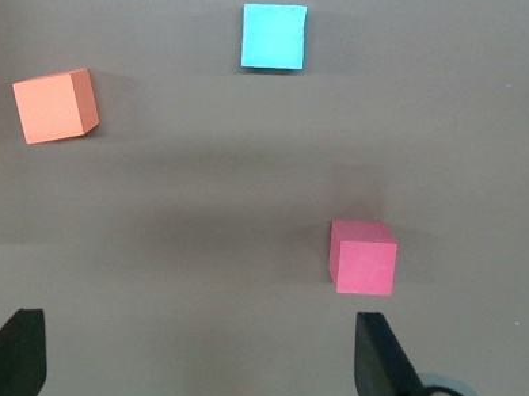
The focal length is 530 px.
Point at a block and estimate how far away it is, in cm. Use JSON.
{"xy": [56, 102], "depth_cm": 51.0}
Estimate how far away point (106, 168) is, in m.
0.588
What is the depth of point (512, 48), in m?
0.555
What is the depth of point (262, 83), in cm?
56.7
